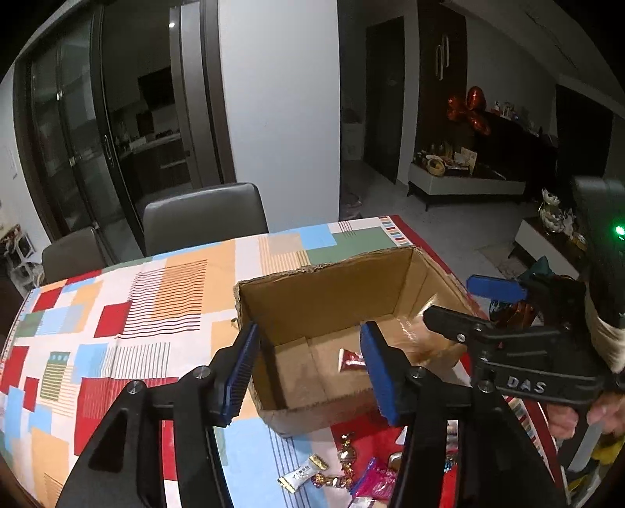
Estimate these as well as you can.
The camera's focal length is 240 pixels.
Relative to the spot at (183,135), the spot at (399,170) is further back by 1.31 m.
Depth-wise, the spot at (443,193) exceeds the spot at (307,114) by 0.95 m.
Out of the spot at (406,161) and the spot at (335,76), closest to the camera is the spot at (335,76).
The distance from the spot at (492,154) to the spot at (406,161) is 1.22 m.
